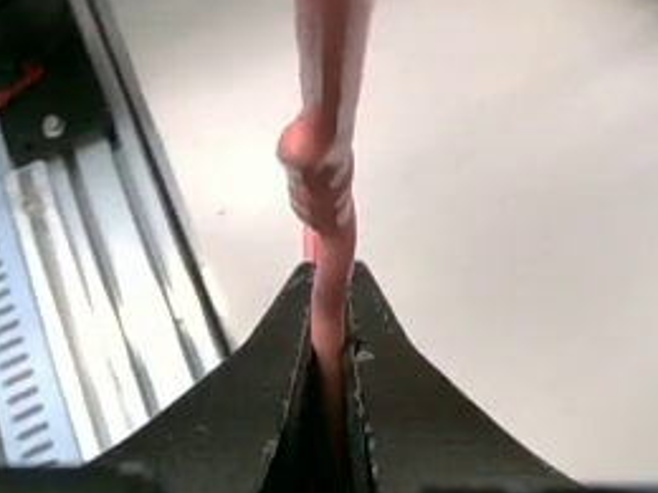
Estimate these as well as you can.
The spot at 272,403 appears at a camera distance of 3.7 inches.
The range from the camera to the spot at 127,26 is 26.2 inches.
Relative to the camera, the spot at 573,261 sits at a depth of 21.5 inches.
